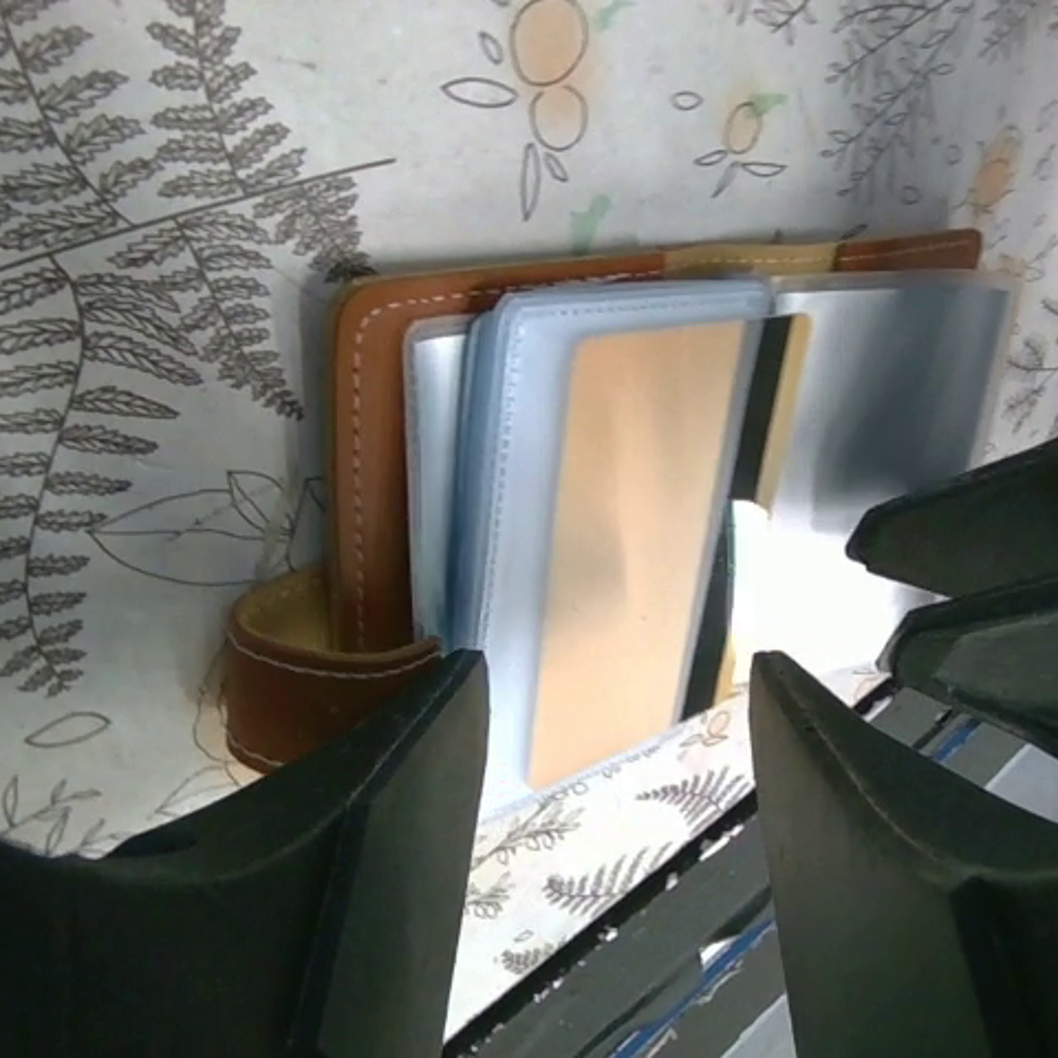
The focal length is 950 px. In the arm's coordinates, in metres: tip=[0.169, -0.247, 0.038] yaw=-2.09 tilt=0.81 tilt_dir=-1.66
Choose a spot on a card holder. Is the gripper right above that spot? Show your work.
Card holder: pixel (607, 364)
Spot straight below the gripper: (566, 620)
Error right in the picture ≈ 0.009 m
Error up in the picture ≈ 0.042 m
Picture right, in the arm's axes = (cos(yaw), sin(yaw)) = (cos(-2.09), sin(-2.09)) = (-0.496, -0.868)
Picture up, in the arm's axes = (-sin(yaw), cos(yaw)) = (0.868, -0.496)
Move = error right × picture right + error up × picture up = 0.009 × (-0.496, -0.868) + 0.042 × (0.868, -0.496) = (0.032, -0.029) m
New position = tip + move = (0.169, -0.247) + (0.032, -0.029) = (0.201, -0.276) m
Distance to move = √(0.032² + (-0.029)²) = 0.043 m
Lined up (within 0.02 m)? 0.043 ≥ 0.02, so no
